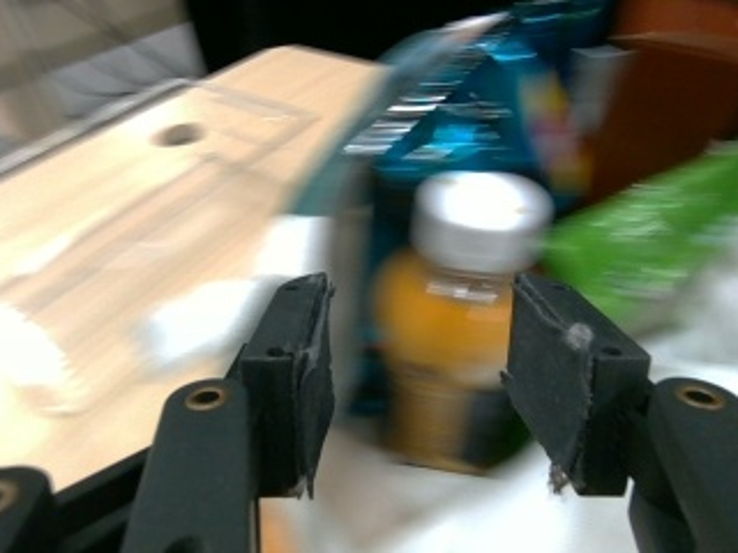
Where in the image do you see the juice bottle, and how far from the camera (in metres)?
(462, 312), 0.160 metres

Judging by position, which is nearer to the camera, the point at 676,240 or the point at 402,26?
the point at 676,240

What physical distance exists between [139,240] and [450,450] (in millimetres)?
318

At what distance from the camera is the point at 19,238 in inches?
16.59

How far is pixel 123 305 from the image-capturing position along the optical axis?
1.181ft

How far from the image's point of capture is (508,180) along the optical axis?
159mm

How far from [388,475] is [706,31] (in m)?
0.219

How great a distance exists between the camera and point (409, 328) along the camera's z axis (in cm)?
17.0

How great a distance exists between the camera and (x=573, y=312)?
0.083m

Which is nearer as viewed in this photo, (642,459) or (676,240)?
(642,459)

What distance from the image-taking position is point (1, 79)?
4.630ft

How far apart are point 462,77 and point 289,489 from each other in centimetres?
17.0

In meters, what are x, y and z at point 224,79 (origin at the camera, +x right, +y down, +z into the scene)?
(-0.183, -0.250, 0.638)

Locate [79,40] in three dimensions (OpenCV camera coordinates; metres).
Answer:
(-0.874, -0.714, 1.521)

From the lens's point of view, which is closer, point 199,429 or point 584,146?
point 199,429

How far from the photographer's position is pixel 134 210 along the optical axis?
1.453 ft

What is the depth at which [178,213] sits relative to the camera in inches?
17.21

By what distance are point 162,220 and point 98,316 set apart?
10.9cm
